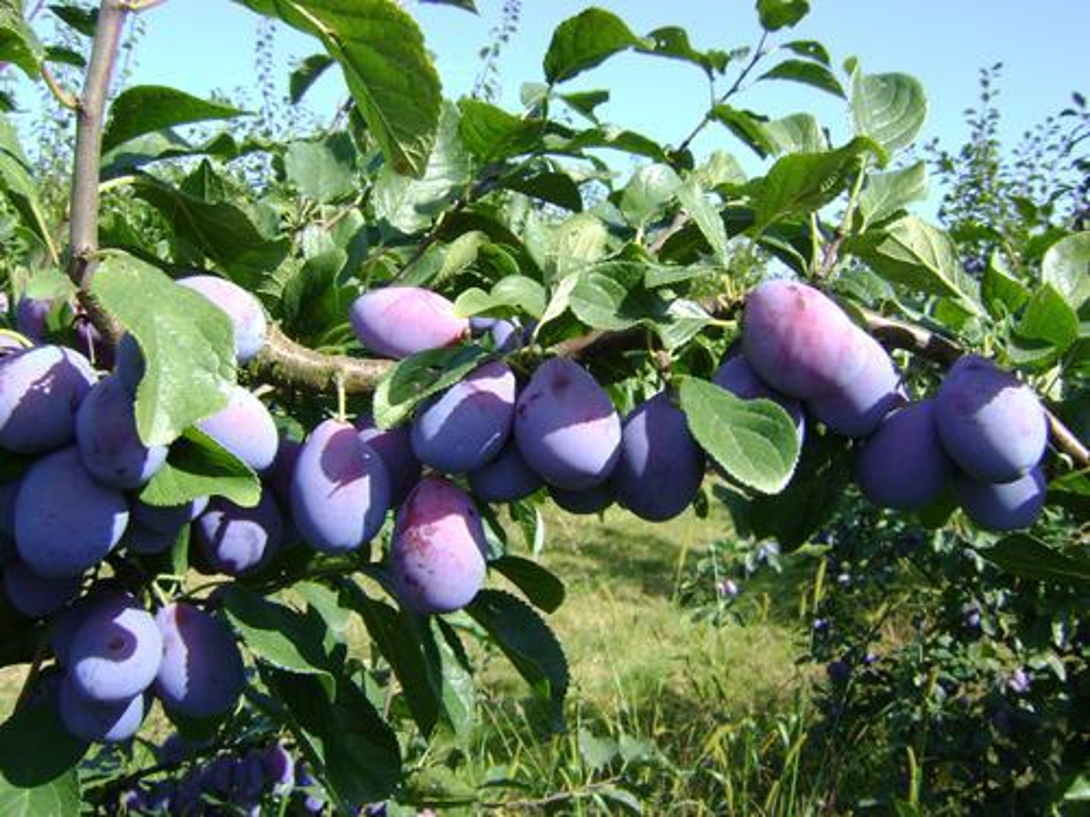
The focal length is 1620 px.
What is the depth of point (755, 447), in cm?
57.8
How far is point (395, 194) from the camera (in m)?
0.767
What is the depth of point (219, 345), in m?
0.545
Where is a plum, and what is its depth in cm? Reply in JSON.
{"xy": [437, 547], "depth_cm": 61.5}
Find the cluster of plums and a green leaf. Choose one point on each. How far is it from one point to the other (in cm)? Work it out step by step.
Cluster of plums: pixel (881, 412), depth ≈ 62.8 cm
Green leaf: pixel (168, 345), depth ≈ 53.3 cm
Offset across the image ≈ 25.5 cm
Depth offset = 62.8 − 53.3 = 9.5 cm
Total distance = √(offset across the image² + depth offset²) = √(25.5² + 9.5²) = 27.2 cm
